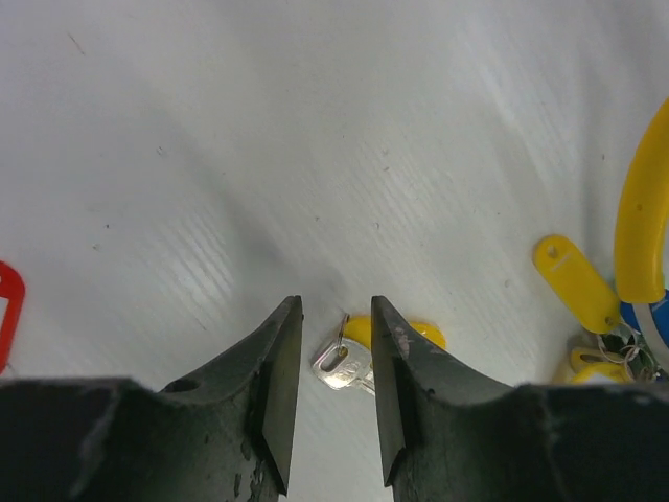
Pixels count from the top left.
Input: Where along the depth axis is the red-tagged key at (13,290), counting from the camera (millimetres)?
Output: 149
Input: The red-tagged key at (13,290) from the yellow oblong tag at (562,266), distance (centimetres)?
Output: 22.0
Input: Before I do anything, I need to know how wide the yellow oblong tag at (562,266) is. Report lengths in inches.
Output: 0.8
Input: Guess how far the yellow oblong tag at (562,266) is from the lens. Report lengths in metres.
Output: 0.178
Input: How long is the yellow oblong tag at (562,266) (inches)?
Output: 1.9
